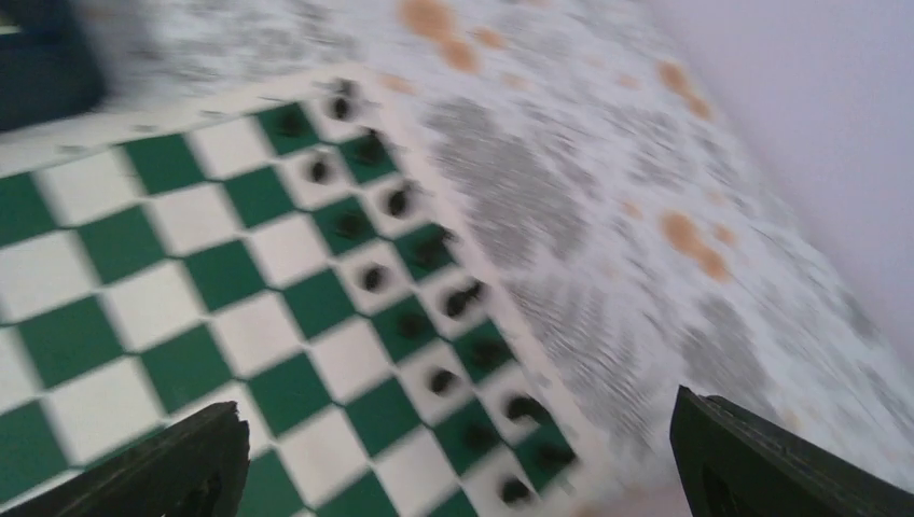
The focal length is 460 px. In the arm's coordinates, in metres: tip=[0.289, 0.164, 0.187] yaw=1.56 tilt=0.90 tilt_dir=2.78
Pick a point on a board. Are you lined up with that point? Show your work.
Board: pixel (246, 264)
Where the gripper would land if lowered straight down: (341, 439)
Offset right in the picture ~ -0.062 m
Offset up in the picture ~ 0.091 m
Picture right, in the arm's axes = (cos(yaw), sin(yaw)) = (cos(1.56), sin(1.56)) = (0.011, 1.000)
Picture up, in the arm's axes = (-sin(yaw), cos(yaw)) = (-1.000, 0.011)
Move = offset right * picture right + offset up * picture up = -0.062 * (0.011, 1.000) + 0.091 * (-1.000, 0.011) = (-0.092, -0.061) m
New position = tip + move = (0.289, 0.164) + (-0.092, -0.061) = (0.197, 0.103) m
Distance to move = sqrt((-0.092)**2 + (-0.061)**2) = 0.110 m
Lined up (within 0.02 m)? 0.110 >= 0.02, so no
